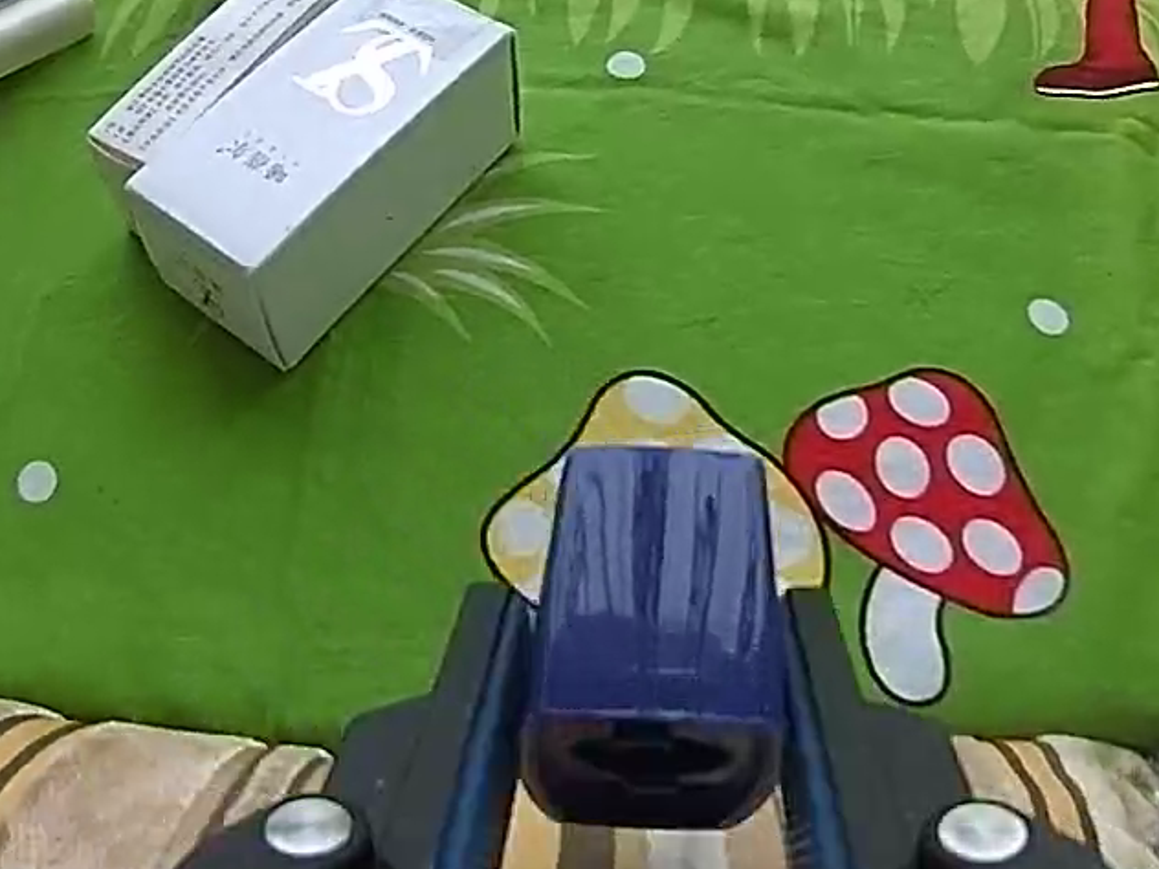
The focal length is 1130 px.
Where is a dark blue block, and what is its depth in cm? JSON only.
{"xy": [659, 633], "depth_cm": 9.6}
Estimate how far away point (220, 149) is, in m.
0.220
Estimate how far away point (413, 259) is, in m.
0.251
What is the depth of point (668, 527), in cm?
10.3
